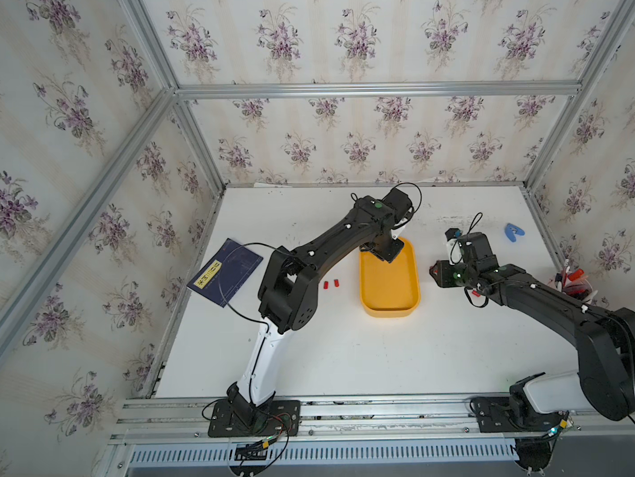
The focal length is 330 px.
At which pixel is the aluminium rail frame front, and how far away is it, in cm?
(433, 438), 72.7 cm
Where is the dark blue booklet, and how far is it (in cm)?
(218, 281), 96.2 cm
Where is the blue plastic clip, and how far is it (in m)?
(510, 228), 1.085 m
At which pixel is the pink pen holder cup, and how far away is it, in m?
(577, 284), 0.861 m
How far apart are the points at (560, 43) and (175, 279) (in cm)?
129.9
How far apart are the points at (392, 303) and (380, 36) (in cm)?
73.3
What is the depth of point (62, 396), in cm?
62.2
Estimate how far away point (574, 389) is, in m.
0.52
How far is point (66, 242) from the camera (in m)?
0.60
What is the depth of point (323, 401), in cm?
78.4
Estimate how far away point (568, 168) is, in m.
1.08
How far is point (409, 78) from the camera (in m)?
0.98
